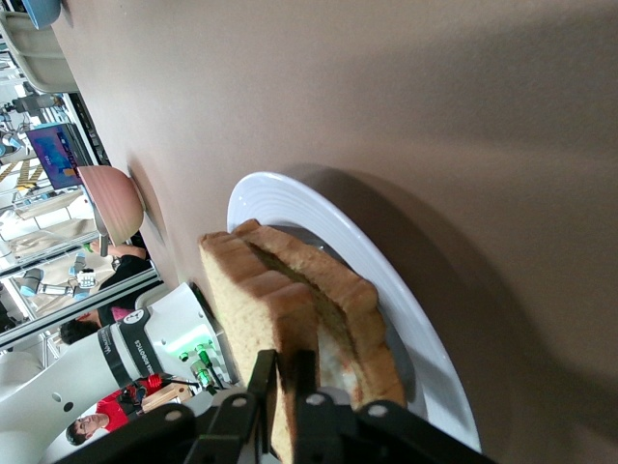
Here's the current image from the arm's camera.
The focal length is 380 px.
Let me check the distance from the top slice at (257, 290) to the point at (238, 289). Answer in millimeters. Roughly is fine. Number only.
17
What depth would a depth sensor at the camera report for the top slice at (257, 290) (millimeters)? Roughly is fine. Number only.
177
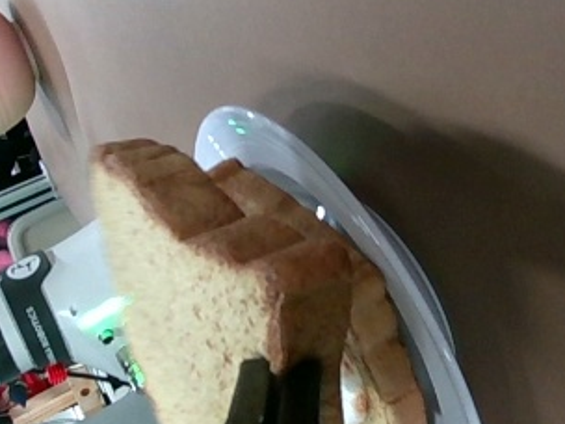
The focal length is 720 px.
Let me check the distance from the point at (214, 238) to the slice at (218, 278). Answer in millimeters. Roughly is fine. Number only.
11
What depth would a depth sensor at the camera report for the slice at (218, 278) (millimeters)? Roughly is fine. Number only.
174
